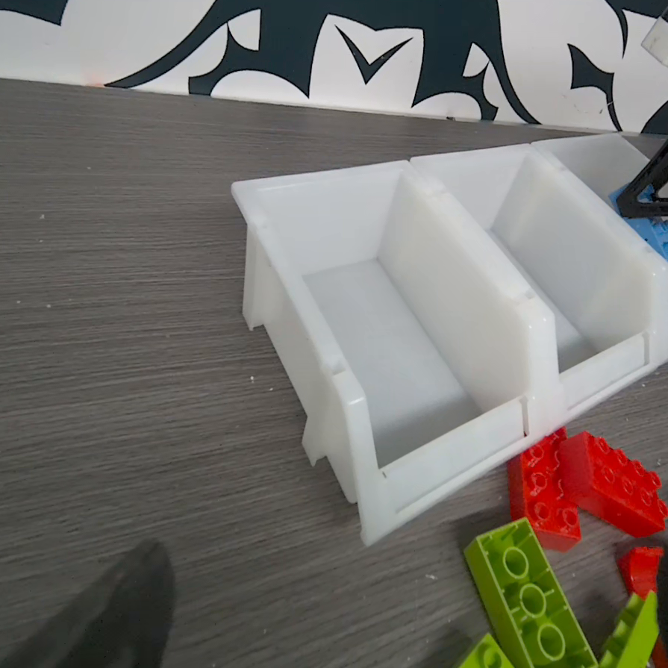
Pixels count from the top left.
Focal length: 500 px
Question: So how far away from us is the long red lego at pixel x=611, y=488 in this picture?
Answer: The depth of the long red lego at pixel x=611, y=488 is 11.0 inches.

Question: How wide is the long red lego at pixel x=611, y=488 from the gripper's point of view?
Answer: The true width of the long red lego at pixel x=611, y=488 is 1.5 inches.

